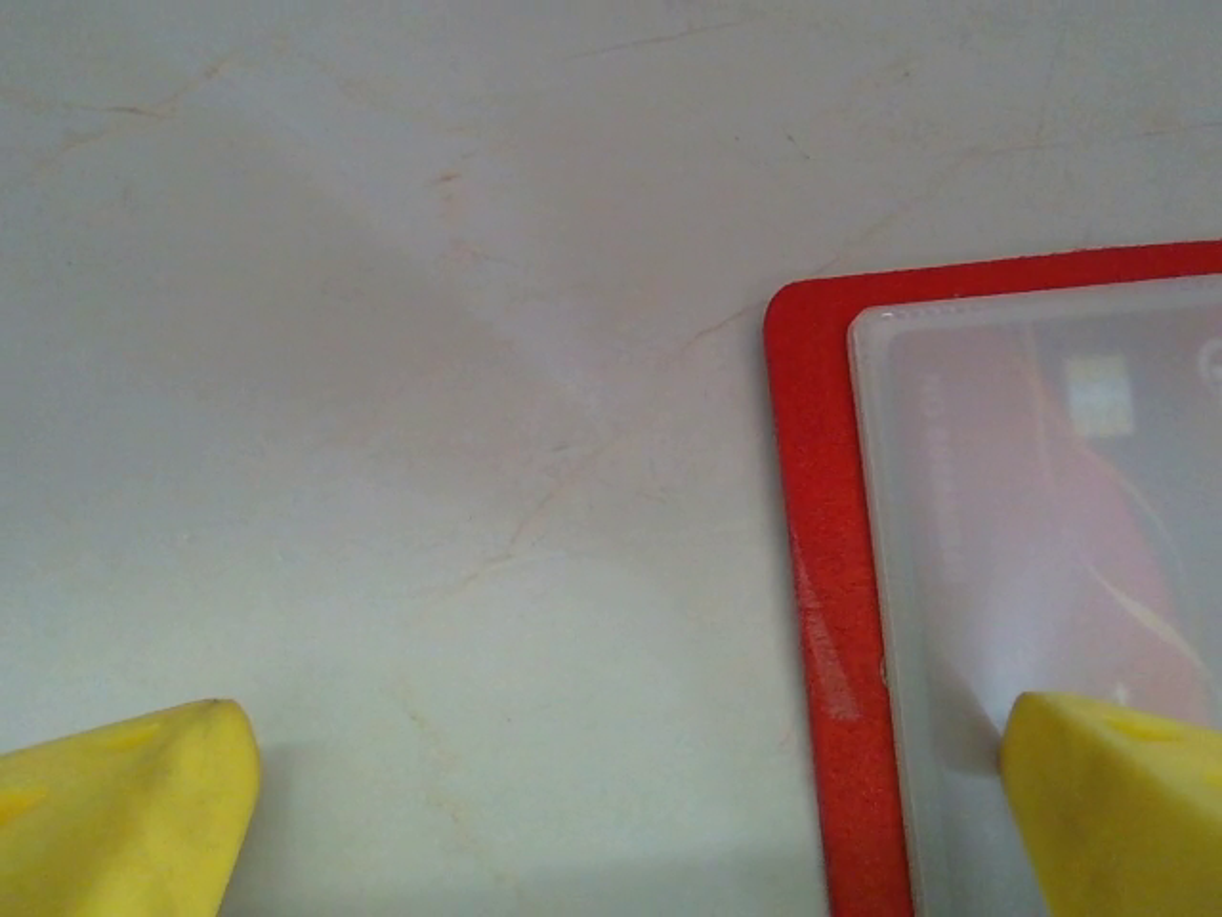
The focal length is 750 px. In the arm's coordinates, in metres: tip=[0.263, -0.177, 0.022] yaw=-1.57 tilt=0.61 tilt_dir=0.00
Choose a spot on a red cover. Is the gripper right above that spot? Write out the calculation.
Red cover: pixel (808, 319)
Where the gripper would land: (624, 722)
Offset right in the image: about 0.026 m
Offset up in the image: about 0.056 m
Image right, in the arm's axes = (cos(yaw), sin(yaw)) = (cos(-1.57), sin(-1.57)) = (0.001, -1.000)
Image up, in the arm's axes = (-sin(yaw), cos(yaw)) = (1.000, 0.001)
Move = offset right * image right + offset up * image up = 0.026 * (0.001, -1.000) + 0.056 * (1.000, 0.001) = (0.056, -0.026) m
Goal = tip + move = (0.263, -0.177) + (0.056, -0.026) = (0.319, -0.203) m
Length of the move = sqrt(0.056^2 + (-0.026)^2) = 0.062 m
Lined up (within 0.02 m)? 0.062 >= 0.02, so no
